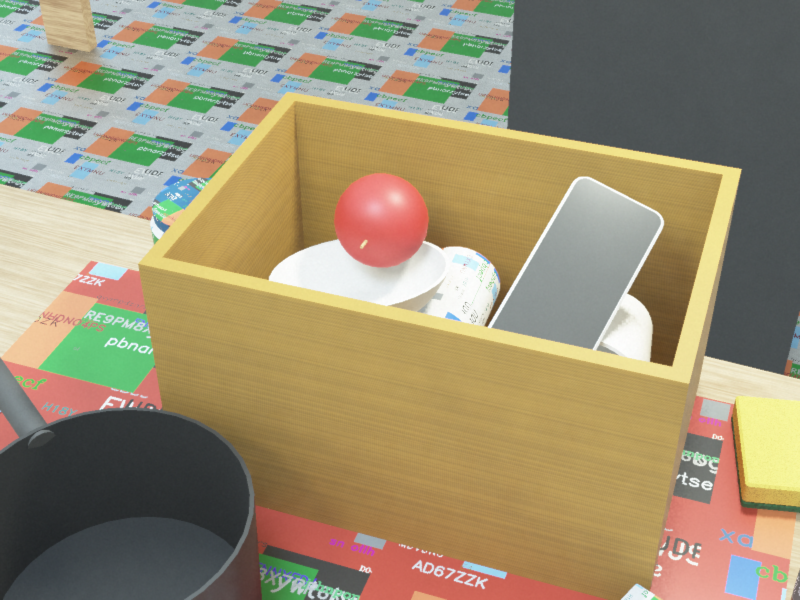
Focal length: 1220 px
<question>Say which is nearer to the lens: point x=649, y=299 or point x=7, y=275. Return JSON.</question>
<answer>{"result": "point x=649, y=299"}</answer>
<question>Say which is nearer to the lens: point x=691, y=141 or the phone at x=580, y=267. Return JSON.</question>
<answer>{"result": "phone at x=580, y=267"}</answer>
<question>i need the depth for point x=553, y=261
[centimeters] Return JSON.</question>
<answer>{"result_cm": 90.0}</answer>
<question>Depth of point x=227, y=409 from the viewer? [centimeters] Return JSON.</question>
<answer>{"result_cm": 90.8}</answer>
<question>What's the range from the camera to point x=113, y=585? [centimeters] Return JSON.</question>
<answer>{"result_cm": 89.9}</answer>
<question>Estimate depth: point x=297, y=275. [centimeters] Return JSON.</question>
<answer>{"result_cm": 99.5}</answer>
